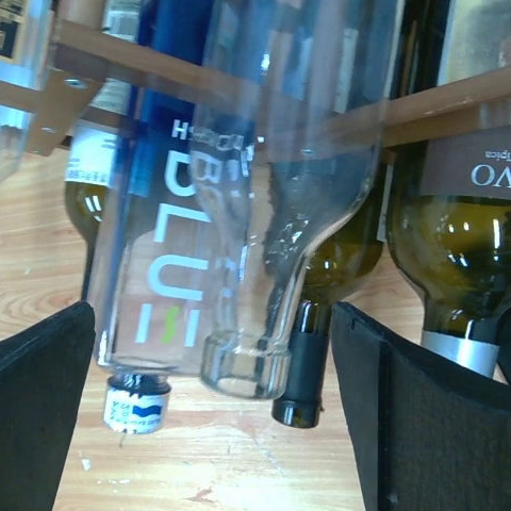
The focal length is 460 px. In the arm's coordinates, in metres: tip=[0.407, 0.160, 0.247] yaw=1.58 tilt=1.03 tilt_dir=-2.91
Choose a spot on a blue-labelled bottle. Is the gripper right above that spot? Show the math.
Blue-labelled bottle: pixel (155, 246)
Spot straight below the gripper: (221, 312)
Offset right in the image ~ -0.050 m
Offset up in the image ~ 0.031 m
Image right, in the arm's axes = (cos(yaw), sin(yaw)) = (cos(1.58), sin(1.58)) = (-0.009, 1.000)
Image up, in the arm's axes = (-sin(yaw), cos(yaw)) = (-1.000, -0.009)
Move = offset right * image right + offset up * image up = -0.050 * (-0.009, 1.000) + 0.031 * (-1.000, -0.009) = (-0.031, -0.050) m
Target = tip + move = (0.407, 0.160) + (-0.031, -0.050) = (0.376, 0.110) m
Length of the move = sqrt((-0.031)**2 + (-0.050)**2) = 0.059 m
Lined up (within 0.02 m)? 0.059 >= 0.02, so no
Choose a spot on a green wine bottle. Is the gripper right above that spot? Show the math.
Green wine bottle: pixel (487, 234)
Spot straight below the gripper: (221, 312)
Offset right in the image ~ 0.088 m
Offset up in the image ~ 0.028 m
Image right, in the arm's axes = (cos(yaw), sin(yaw)) = (cos(1.58), sin(1.58)) = (-0.009, 1.000)
Image up, in the arm's axes = (-sin(yaw), cos(yaw)) = (-1.000, -0.009)
Move = offset right * image right + offset up * image up = 0.088 * (-0.009, 1.000) + 0.028 * (-1.000, -0.009) = (-0.029, 0.088) m
Target = tip + move = (0.407, 0.160) + (-0.029, 0.088) = (0.378, 0.248) m
Length of the move = sqrt((-0.029)**2 + 0.088**2) = 0.093 m
Lined up (within 0.02 m)? 0.093 >= 0.02, so no
